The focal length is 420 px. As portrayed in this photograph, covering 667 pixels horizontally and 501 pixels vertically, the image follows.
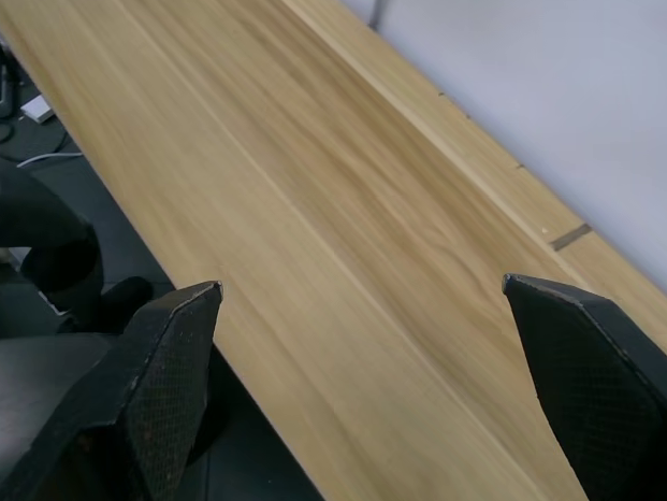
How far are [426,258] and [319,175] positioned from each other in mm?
102

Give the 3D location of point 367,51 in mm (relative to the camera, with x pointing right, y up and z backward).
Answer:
(33, 186, -391)

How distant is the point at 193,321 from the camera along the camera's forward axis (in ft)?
0.281

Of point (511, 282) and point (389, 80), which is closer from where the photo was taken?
point (511, 282)

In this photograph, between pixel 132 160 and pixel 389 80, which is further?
pixel 389 80

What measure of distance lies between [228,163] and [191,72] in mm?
99

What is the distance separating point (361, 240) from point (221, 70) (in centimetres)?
19.2

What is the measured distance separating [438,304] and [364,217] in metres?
0.082

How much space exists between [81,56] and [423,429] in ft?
1.261

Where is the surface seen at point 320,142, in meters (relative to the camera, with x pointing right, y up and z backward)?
(-0.010, 0.086, -0.337)

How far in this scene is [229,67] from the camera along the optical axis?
356 millimetres

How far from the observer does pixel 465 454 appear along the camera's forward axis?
254mm

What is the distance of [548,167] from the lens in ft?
1.177

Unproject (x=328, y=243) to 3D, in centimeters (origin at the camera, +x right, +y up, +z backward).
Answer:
(-0.3, 0.4, -29.9)

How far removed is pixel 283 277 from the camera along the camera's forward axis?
11.11 inches

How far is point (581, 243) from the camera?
33.5 centimetres

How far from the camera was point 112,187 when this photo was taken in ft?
0.957

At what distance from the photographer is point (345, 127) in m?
0.347

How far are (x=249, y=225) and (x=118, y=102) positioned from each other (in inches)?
5.88

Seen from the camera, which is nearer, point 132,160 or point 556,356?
point 556,356

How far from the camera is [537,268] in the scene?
318 mm

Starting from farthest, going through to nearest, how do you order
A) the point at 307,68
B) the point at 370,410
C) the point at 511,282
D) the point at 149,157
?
the point at 307,68 > the point at 149,157 > the point at 370,410 > the point at 511,282

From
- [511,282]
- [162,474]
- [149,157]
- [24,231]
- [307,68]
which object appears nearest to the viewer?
[162,474]
